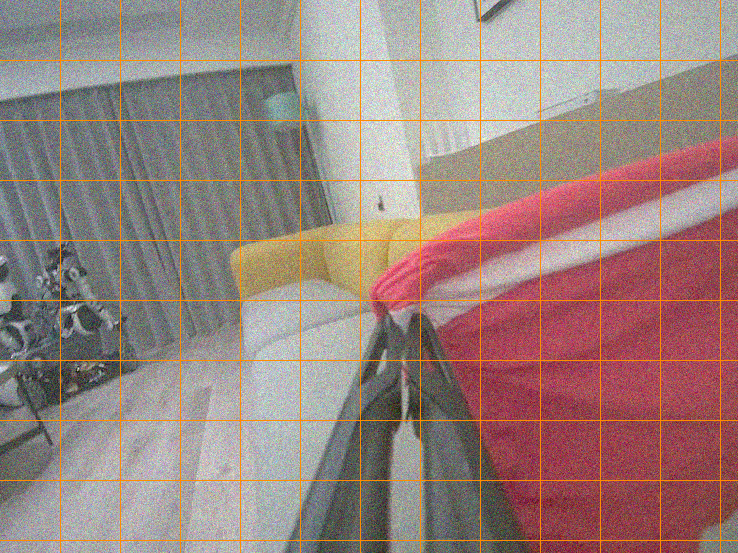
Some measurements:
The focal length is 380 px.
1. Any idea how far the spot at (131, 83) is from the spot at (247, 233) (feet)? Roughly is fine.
5 ft
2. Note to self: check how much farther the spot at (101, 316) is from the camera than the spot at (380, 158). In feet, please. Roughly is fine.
2 ft
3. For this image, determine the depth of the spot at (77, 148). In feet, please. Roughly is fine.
10 ft
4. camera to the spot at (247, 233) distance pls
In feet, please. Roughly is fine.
11 ft
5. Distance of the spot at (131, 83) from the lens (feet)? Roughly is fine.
10 ft
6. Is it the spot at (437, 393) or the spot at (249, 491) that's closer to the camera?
the spot at (437, 393)
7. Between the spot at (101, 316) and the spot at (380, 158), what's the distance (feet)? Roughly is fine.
7 ft
